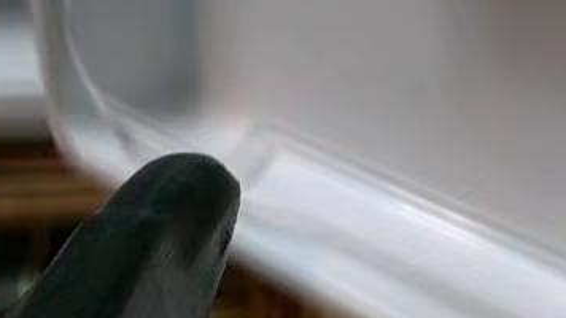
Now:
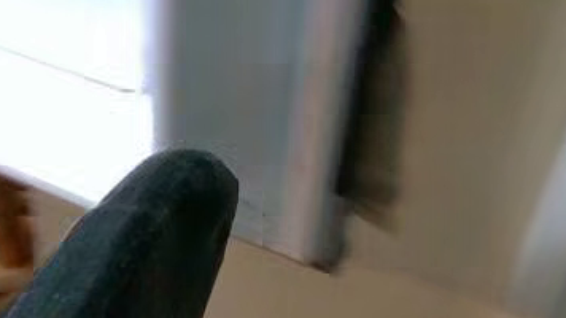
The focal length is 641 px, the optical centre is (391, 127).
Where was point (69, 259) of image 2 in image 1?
on the gripper
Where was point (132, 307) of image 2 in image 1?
on the gripper
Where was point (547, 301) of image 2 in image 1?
out of view
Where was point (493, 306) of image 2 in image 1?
out of view
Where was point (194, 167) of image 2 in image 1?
on the gripper
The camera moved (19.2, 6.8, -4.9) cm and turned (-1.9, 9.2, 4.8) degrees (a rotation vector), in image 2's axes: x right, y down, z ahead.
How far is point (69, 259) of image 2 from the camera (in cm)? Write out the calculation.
In image 1: it moves with the camera, so can't triangulate
Estimated depth ≈ 6.7 cm
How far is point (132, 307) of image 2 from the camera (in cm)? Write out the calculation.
In image 1: it moves with the camera, so can't triangulate
Estimated depth ≈ 6.7 cm
